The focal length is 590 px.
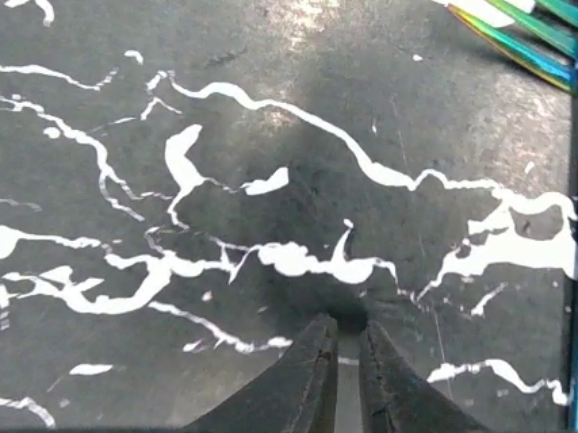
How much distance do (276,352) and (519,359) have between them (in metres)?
0.065

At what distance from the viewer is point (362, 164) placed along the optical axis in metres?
0.141

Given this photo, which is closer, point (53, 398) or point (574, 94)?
point (574, 94)

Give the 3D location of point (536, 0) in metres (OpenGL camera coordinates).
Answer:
(0.056, 0.049, -0.130)

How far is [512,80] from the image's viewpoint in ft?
0.439

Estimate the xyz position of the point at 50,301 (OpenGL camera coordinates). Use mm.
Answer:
(-60, -22, -155)

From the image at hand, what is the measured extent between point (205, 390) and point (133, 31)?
0.090 meters

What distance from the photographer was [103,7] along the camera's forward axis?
0.452 ft

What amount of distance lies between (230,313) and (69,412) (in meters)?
0.053

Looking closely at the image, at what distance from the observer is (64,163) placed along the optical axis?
0.146 meters

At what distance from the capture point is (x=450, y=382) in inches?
5.98

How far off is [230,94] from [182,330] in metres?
0.061

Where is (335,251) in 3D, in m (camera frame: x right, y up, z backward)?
(0.012, -0.009, -0.146)

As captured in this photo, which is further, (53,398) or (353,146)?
(53,398)

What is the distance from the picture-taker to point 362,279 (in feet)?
0.483

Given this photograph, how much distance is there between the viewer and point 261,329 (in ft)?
0.500

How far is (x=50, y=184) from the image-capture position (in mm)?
148

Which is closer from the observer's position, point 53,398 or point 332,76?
point 332,76

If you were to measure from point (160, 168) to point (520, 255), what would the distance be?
0.299 feet

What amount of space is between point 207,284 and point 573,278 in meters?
0.094

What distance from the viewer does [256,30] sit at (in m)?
0.136
